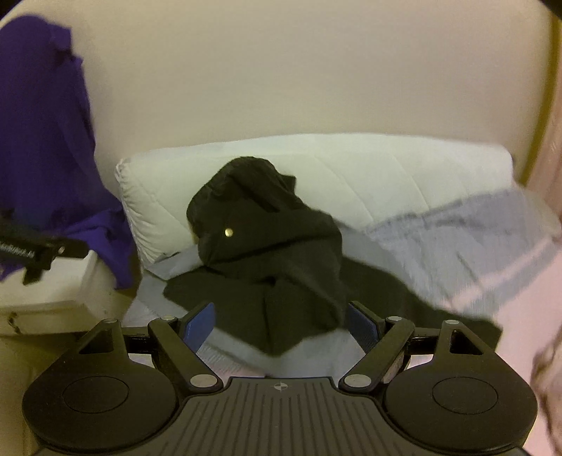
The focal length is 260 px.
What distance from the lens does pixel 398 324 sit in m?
0.09

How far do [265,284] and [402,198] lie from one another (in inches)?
20.03

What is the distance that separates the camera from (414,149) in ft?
2.31

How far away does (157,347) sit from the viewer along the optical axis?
77 millimetres

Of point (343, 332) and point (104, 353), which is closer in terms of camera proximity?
point (104, 353)

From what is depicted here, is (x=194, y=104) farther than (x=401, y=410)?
Yes

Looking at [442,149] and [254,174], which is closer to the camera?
[254,174]

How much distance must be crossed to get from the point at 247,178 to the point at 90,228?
0.42m

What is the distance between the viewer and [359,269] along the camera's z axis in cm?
54.9

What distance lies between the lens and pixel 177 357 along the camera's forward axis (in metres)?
0.07

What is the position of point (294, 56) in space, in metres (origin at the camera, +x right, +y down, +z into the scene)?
(0.049, -0.511, 0.570)

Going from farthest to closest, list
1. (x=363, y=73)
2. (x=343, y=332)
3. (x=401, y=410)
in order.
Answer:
(x=363, y=73) > (x=343, y=332) > (x=401, y=410)

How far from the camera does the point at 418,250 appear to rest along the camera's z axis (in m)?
0.65

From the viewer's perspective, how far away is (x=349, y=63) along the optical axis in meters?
0.61

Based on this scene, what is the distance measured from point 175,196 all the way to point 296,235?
269 mm

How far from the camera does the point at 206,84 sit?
562 mm

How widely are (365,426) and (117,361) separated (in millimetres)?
65

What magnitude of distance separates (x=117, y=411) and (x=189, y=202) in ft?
1.76

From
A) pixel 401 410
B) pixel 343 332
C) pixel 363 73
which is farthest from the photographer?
pixel 363 73

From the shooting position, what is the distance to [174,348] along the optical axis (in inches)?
2.86

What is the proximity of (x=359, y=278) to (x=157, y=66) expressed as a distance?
69.5 centimetres

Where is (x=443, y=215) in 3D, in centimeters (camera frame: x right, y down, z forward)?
(55.6, -10.8, 74.7)

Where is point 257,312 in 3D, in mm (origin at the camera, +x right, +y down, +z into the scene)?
(-33, 116, 465)
